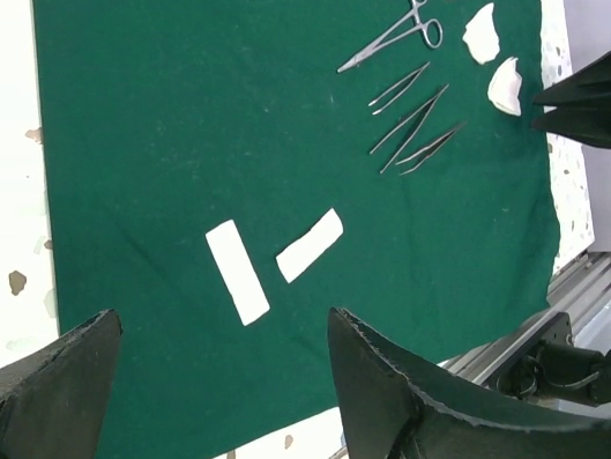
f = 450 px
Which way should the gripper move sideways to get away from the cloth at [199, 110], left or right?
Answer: right
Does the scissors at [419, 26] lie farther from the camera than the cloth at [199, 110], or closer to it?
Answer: farther
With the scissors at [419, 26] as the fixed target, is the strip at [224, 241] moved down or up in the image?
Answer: up
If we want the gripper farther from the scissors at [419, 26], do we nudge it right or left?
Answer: left
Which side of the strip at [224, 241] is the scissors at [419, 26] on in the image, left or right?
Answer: right
